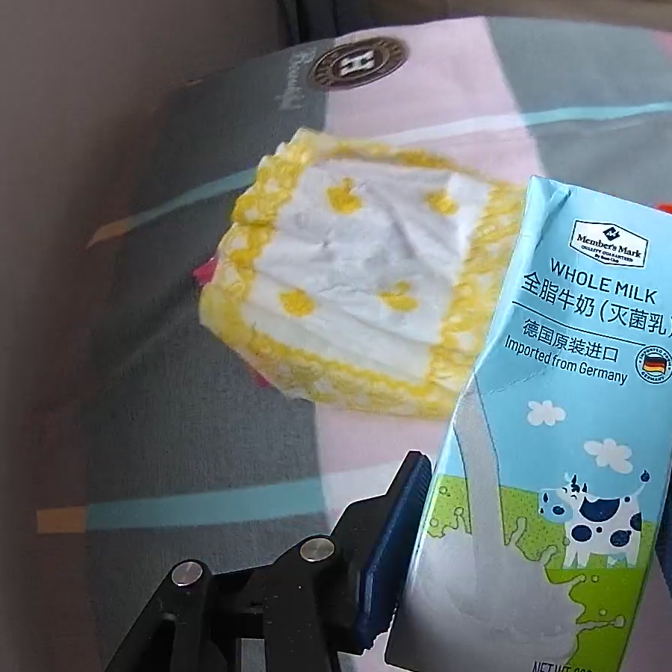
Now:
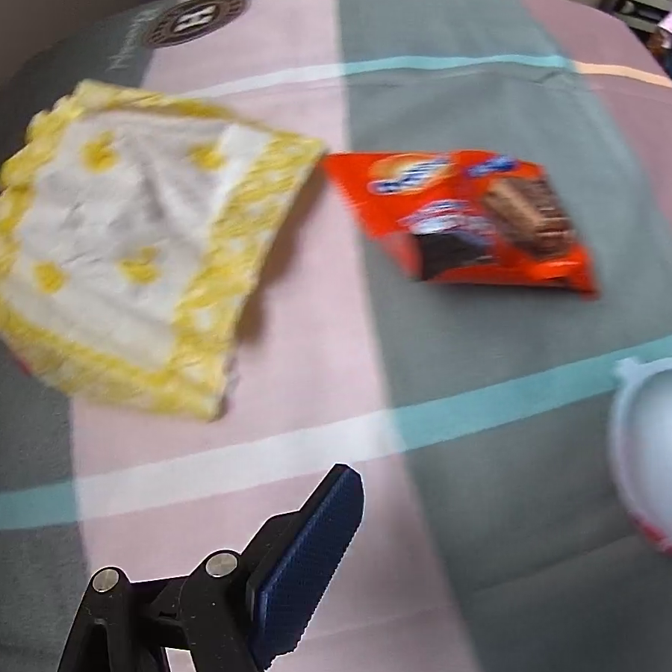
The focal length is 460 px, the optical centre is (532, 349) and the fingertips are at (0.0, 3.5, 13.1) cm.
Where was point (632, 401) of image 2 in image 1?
out of view
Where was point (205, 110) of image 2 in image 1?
[429, 160]
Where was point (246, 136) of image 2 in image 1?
[468, 184]
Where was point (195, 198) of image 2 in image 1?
[440, 239]
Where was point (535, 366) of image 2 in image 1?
out of view
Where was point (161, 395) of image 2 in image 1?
[424, 403]
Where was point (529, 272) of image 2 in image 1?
out of view
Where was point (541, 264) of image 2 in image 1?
out of view
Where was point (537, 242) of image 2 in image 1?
out of view
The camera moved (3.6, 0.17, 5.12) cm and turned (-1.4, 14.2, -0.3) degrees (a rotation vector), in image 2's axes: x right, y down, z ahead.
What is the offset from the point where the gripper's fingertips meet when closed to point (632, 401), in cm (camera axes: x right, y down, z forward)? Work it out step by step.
Match in image 1: out of view, so can't triangulate
Depth: about 16.6 cm
Right of the camera = (x - centre x) * depth / focal length = (632 - 532) * 16.6 / 460 = 3.6 cm
Down from the camera = (y - centre y) * depth / focal length = (401 - 349) * 16.6 / 460 = 1.9 cm
From the fingertips = (right, down, depth) - fingertips = (3.6, 1.9, 16.6) - (0.0, 3.5, 13.1) = (3.6, -1.6, 3.5) cm
Would the fingertips close on that exact spot? no
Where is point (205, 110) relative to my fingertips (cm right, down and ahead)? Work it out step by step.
Match in image 1: (429, 160)
Lens distortion: too large to triangulate
Depth: about 13.6 cm
Right of the camera: about -13.7 cm
Down from the camera: about -10.0 cm
From the fingertips = (right, down, depth) - fingertips = (-13.7, -10.0, 13.6) - (0.0, 3.5, 13.1) = (-13.7, -13.5, 0.5) cm
Would the fingertips close on that exact spot? no
